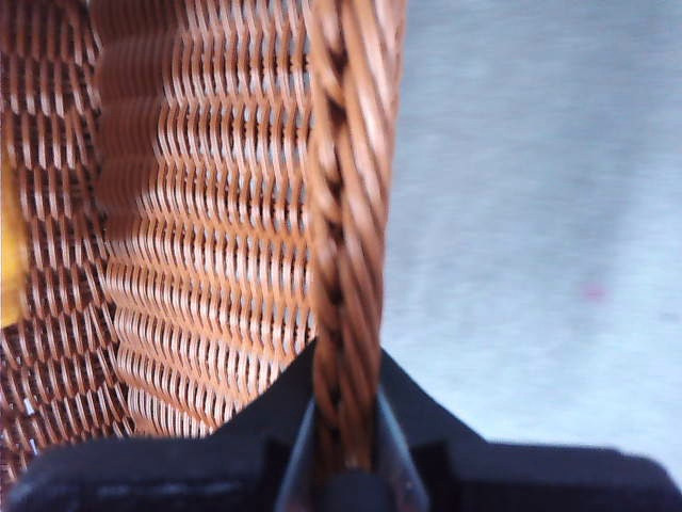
[request] the depth at the point at [189, 56] in centimeters? Use a full sentence.
[reply] The distance between the camera and the point at [189, 56] comes out to 20.7 cm.
[request] I'd like to know which is nearer the camera: the point at [74, 283] or the point at [456, 298]. Answer in a sentence.
[reply] In the depth comparison of the point at [74, 283] and the point at [456, 298], the closer one is the point at [74, 283].
[request] Tell me the distance between the camera and the point at [590, 369]. In centimeters, please. Answer in a sentence.
[reply] Along the camera's viewing axis, the point at [590, 369] is 27.2 cm out.
[request] From the viewpoint of this shot, is the point at [79, 141] under 60 cm away?
[reply] Yes.
[request] In the actual world, the point at [79, 141] is how far from the point at [38, 42] in centimeters? Answer in a sentence.
[reply] In the real scene, the point at [79, 141] and the point at [38, 42] are separated by 4.8 cm, point to point.
[request] Range to the point at [48, 265] in centimeters? Answer in a sentence.
[reply] The image puts the point at [48, 265] at a depth of 23.9 cm.
[request] How far into the scene is the point at [38, 42], counting from the camera in centimeters? Answer in a sentence.
[reply] Seen from the camera, the point at [38, 42] lies at a depth of 23.0 cm.
